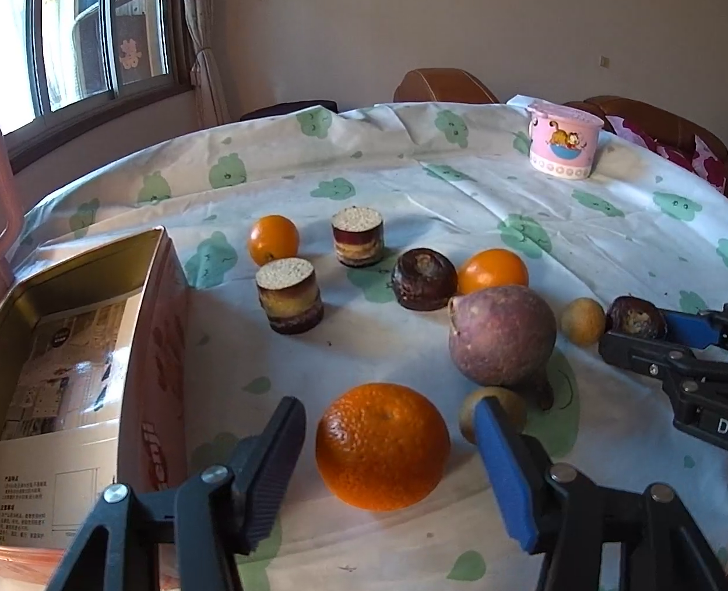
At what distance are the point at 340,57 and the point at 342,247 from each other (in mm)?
2402

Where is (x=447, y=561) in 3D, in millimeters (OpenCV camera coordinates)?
(27, 90, 93)

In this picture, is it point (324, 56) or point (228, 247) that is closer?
point (228, 247)

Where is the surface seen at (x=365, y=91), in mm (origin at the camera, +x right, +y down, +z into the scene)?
(-13, -1412, 2179)

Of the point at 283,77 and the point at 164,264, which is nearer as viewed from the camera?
the point at 164,264

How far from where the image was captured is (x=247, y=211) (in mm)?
317

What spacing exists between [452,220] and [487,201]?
0.052 metres

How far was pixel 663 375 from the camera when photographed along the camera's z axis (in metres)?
0.113

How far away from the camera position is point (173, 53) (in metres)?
1.589

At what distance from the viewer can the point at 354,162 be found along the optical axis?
0.393 m

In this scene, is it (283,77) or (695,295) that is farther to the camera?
(283,77)

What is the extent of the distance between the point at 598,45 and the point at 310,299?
300.7cm

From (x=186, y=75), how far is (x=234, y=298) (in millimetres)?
2329

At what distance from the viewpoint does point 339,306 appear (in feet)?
0.669

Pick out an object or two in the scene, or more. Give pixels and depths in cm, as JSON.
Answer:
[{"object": "dark fruit", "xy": [635, 318], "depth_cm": 14.9}, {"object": "pink cup", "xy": [565, 140], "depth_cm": 35.1}, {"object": "large orange", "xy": [382, 446], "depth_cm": 9.6}, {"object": "open tin box", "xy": [160, 335], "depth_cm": 15.0}, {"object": "big purple-brown fruit", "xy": [501, 335], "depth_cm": 12.8}]

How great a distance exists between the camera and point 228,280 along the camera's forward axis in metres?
0.228

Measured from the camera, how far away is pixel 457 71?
130.1 centimetres

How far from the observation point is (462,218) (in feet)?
0.925
